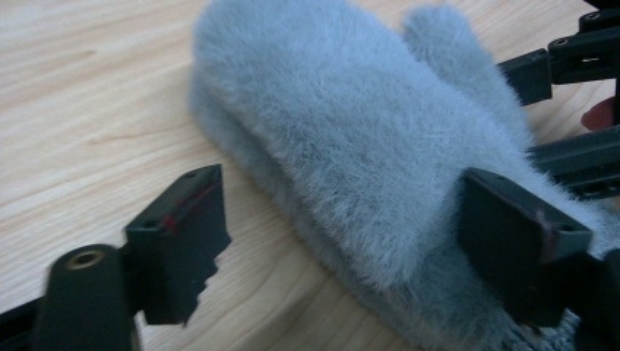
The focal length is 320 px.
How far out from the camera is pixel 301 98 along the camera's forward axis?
4.52 inches

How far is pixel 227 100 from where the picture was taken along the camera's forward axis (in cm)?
10.8

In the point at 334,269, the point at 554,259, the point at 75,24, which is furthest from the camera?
the point at 75,24

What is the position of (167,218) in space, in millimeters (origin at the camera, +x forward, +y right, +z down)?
(69, -31, 9)

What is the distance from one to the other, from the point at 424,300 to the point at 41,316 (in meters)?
0.10

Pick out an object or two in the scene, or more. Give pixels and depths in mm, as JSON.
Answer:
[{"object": "fur", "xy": [351, 125], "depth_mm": 111}]

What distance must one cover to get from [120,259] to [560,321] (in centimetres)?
9.4

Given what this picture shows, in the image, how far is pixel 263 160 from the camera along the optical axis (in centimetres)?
12.5

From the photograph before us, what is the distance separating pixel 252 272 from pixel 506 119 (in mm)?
110

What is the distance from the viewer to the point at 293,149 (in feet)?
0.32

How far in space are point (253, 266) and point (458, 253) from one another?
77 mm

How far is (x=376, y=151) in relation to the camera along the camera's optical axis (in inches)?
4.27

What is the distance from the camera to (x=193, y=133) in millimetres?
156

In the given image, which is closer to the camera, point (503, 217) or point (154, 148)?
point (503, 217)

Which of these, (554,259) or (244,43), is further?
(244,43)

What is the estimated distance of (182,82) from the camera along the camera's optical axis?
0.565ft

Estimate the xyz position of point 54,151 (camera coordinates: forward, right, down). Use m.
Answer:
(0.140, -0.114, -0.011)

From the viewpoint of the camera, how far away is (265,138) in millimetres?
100
